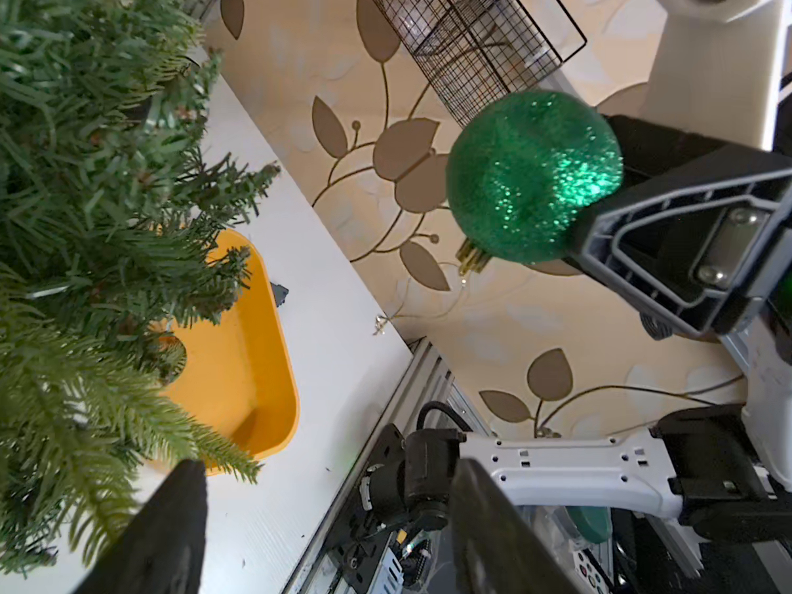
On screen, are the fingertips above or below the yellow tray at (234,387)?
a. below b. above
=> a. below
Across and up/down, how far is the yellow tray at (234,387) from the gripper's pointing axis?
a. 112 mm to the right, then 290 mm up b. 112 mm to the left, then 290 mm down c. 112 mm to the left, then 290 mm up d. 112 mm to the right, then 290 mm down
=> b. 112 mm to the left, then 290 mm down
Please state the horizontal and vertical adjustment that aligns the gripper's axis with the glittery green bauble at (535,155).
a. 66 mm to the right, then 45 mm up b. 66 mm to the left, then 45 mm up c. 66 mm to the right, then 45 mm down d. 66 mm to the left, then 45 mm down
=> a. 66 mm to the right, then 45 mm up
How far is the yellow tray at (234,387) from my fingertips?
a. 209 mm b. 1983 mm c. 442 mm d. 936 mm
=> c. 442 mm
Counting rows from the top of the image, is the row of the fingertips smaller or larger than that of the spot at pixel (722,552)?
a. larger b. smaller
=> b. smaller
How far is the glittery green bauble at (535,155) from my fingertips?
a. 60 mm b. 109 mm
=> b. 109 mm
